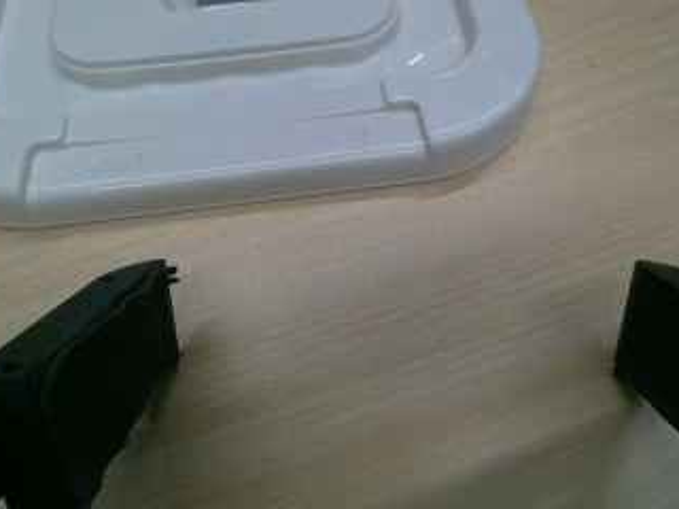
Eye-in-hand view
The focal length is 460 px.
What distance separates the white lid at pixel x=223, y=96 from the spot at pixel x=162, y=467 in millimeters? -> 89 mm
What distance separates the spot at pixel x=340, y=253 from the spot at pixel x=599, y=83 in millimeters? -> 90 mm
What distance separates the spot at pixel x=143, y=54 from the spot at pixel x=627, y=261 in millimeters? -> 131 mm
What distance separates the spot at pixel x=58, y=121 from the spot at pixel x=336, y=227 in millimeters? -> 71 mm
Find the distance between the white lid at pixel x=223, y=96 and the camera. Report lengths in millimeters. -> 123 mm
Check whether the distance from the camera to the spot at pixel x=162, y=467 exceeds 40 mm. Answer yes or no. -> yes
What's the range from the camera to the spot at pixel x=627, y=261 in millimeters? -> 103 mm
